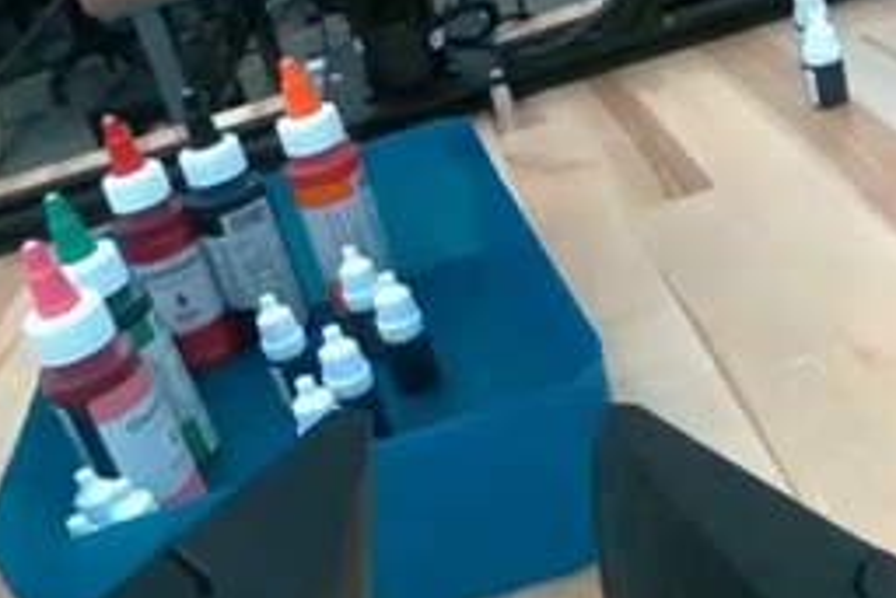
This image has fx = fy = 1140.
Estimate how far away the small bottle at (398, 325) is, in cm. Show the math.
Physical span: about 5.2 cm
Opposite edges: (380, 274), (423, 392)
Apparent span = sqrt((423 - 380)^2 + (392 - 274)^2) = 126 px
Distance from the camera = focal length * physical span / apparent span = 1140 * 5.2 / 126 = 47.0 cm
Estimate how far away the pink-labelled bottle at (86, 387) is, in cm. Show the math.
Physical span: about 3.2 cm
Opposite edges: (56, 407), (138, 354)
Apparent span = sqrt((138 - 56)^2 + (407 - 354)^2) = 98 px
Distance from the camera = focal length * physical span / apparent span = 1140 * 3.2 / 98 = 37.2 cm
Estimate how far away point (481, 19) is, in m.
0.765
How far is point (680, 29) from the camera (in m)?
0.732
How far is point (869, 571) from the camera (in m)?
0.071
